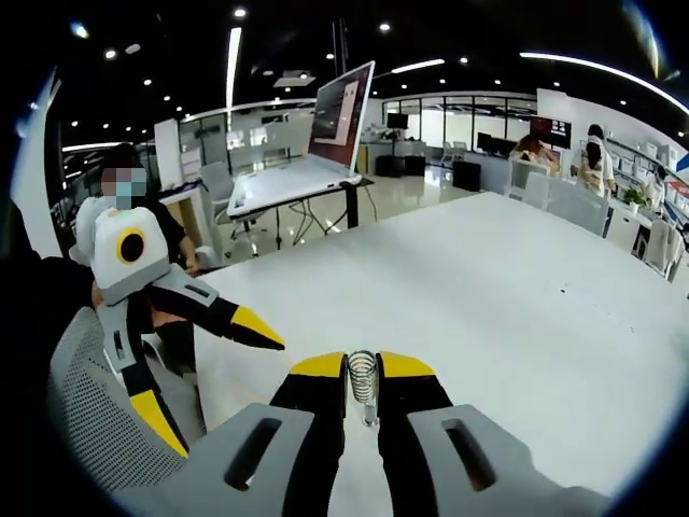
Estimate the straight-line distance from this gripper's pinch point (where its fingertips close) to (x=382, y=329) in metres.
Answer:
0.179

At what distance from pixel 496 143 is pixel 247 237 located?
178.88 inches

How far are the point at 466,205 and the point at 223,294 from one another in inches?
31.51

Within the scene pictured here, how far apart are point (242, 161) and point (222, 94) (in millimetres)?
1833

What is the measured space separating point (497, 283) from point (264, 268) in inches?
17.88

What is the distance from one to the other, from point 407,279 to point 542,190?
0.886 metres

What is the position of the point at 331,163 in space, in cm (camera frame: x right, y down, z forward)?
(-5.2, -21.0, 49.4)

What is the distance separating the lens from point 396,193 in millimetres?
3571

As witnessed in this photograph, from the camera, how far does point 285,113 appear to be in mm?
4662

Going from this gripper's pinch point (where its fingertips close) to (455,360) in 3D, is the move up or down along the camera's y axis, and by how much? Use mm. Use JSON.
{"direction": "down", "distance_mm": 67}

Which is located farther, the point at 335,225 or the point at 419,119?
the point at 419,119

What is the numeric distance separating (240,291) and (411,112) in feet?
19.969

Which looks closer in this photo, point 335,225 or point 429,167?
point 335,225

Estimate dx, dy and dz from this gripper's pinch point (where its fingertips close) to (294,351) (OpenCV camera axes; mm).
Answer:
(-79, 61, 140)

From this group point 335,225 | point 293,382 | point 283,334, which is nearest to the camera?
point 293,382

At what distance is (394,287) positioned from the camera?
0.376 m

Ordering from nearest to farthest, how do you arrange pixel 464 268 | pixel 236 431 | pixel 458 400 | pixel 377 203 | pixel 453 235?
1. pixel 236 431
2. pixel 458 400
3. pixel 464 268
4. pixel 453 235
5. pixel 377 203

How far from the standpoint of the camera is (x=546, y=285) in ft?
1.082

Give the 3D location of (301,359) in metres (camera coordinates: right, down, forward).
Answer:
(-0.063, 0.128, 0.255)

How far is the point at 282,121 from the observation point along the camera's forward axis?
4706mm

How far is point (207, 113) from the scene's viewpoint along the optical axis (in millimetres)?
3852

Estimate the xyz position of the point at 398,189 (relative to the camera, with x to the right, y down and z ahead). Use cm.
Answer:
(78.5, -113.8, 380.2)

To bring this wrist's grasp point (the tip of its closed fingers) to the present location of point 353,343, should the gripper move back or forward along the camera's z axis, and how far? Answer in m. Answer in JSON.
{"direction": "forward", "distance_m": 0.152}

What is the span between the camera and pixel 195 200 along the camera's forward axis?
1.509 m

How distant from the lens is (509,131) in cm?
352.6

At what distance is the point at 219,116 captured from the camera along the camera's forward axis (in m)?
4.030

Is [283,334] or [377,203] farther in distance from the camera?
[377,203]
